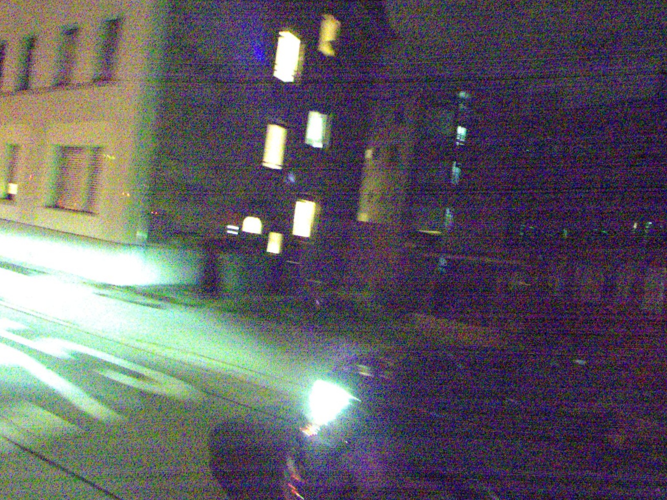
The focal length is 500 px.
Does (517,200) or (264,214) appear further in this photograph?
(517,200)

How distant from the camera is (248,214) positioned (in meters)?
14.5

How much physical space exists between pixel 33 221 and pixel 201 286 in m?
5.14

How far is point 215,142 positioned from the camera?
1315cm

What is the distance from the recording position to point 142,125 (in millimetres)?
11054

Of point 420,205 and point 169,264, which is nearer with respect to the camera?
point 169,264

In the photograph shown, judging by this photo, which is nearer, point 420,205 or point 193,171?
point 193,171

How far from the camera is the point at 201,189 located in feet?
42.1

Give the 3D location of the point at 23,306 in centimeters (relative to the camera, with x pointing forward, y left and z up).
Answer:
(791, 520, -92)

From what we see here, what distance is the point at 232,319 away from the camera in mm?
8650

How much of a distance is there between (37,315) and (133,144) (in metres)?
4.84

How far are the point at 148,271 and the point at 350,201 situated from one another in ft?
32.1

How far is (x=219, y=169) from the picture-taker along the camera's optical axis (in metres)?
13.3

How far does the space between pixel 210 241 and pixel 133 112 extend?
151 inches

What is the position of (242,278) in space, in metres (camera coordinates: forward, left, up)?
(10.46, 1.96, -0.57)

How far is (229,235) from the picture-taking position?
46.1 ft

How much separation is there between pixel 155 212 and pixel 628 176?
48.7m

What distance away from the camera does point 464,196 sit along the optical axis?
3355 cm

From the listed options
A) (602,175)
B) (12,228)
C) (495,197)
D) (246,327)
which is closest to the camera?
(246,327)

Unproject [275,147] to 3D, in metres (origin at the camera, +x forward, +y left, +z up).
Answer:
(17.06, 2.02, 3.40)

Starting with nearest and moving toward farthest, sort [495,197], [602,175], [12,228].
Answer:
[12,228] → [495,197] → [602,175]

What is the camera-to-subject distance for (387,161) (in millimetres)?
37834

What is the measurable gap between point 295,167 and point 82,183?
6.65 meters
